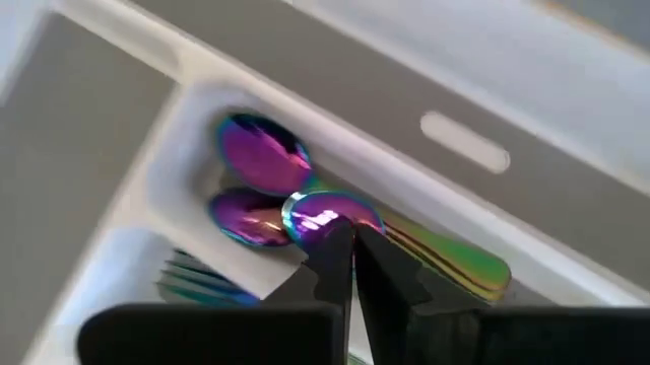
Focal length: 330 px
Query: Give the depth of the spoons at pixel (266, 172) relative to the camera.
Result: Approx. 12.8 centimetres.
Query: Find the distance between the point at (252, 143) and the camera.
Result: Approx. 12.7 centimetres.
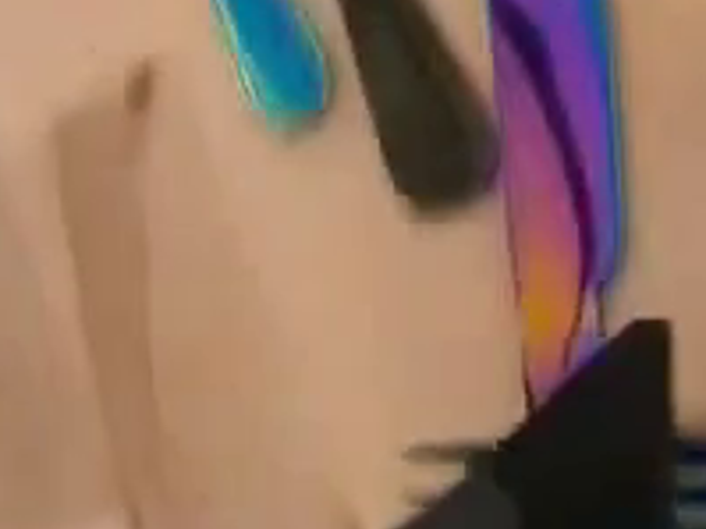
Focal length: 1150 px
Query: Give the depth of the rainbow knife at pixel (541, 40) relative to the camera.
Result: Approx. 18.9 centimetres.
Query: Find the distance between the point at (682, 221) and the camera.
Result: Approx. 17.7 centimetres.
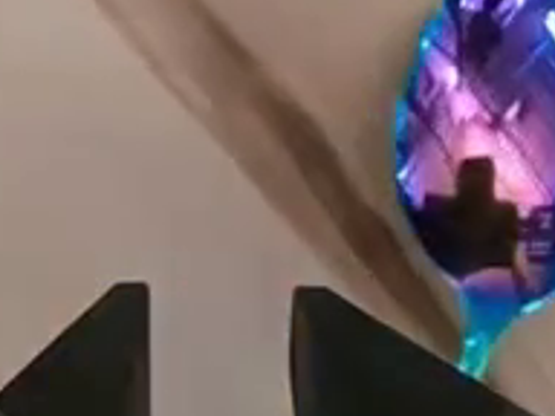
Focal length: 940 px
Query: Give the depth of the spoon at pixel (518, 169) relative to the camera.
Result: Approx. 11.7 centimetres.
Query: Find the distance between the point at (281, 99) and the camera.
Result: Approx. 12.3 centimetres.
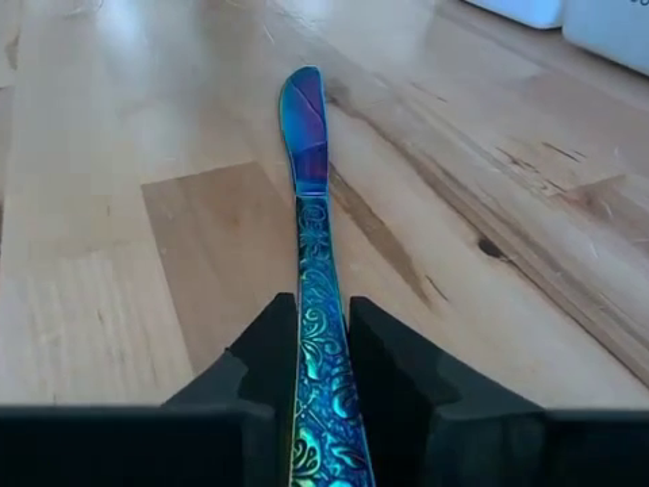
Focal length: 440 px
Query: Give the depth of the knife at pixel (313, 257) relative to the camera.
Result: Approx. 11.8 centimetres.
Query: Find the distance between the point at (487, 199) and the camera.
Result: Approx. 15.6 centimetres.
